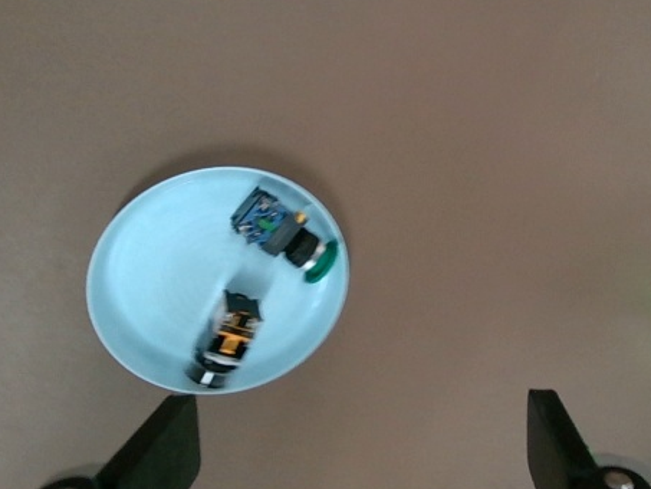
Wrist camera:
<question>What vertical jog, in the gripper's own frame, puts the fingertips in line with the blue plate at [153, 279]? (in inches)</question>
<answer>down 1.0 inches</answer>
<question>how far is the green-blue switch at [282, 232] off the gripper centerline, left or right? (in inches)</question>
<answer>left 3.0 inches</answer>
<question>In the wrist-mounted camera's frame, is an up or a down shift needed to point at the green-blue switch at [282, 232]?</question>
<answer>up</answer>
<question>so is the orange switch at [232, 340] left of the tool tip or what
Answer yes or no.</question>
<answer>yes</answer>
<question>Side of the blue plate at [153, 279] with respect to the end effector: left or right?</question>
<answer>left</answer>
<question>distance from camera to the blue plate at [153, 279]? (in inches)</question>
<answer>around 16.2 inches</answer>
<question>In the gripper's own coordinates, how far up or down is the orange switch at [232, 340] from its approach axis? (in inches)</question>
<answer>down 2.8 inches</answer>
